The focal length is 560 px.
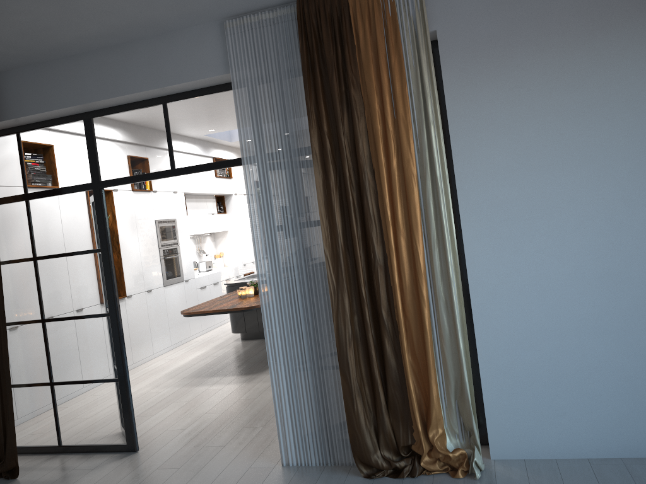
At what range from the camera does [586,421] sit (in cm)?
334

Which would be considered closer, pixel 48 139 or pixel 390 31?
pixel 390 31

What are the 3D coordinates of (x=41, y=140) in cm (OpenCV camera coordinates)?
(-227, -70, 451)

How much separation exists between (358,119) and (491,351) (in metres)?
1.67

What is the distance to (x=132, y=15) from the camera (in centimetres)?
357

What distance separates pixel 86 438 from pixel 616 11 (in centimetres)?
483

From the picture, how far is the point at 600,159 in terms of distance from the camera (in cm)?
326

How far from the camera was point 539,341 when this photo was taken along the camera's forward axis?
339 centimetres

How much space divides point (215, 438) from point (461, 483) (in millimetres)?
2082

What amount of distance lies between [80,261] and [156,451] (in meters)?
1.61

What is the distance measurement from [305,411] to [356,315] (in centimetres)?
78

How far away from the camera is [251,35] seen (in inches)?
147

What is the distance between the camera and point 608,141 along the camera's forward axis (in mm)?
3247

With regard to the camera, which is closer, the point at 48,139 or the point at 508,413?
the point at 508,413

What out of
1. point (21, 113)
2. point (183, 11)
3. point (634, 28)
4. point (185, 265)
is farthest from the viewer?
point (185, 265)

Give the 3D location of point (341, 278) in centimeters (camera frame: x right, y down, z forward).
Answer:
(12, 32, 351)

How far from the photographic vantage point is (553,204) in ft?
11.0

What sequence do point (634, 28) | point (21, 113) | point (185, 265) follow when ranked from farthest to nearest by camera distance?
point (185, 265) > point (21, 113) > point (634, 28)

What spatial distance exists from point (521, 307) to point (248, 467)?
2124 millimetres

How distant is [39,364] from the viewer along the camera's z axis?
461 centimetres

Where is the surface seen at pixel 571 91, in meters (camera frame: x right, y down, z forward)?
(1.46, -0.80, 3.29)

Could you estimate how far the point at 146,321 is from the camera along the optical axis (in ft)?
25.6

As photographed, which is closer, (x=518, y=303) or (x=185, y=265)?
(x=518, y=303)
